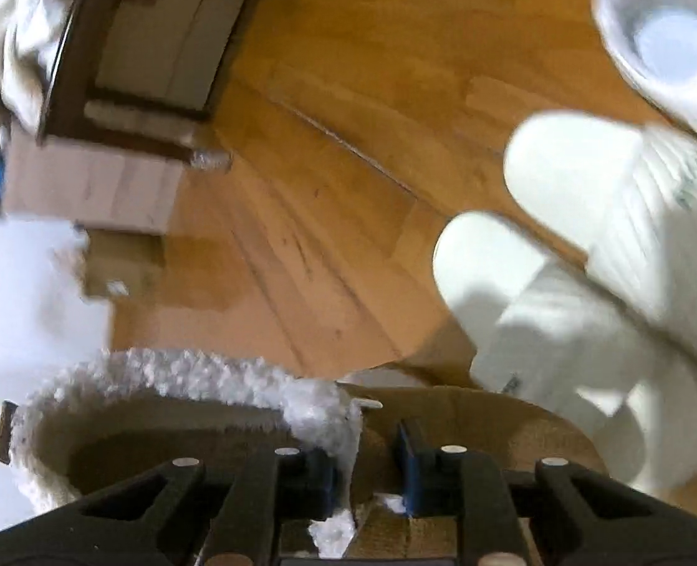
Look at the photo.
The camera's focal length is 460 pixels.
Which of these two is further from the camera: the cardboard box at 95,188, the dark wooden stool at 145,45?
cardboard box

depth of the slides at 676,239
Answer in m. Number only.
0.184

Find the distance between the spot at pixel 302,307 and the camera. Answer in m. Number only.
0.640

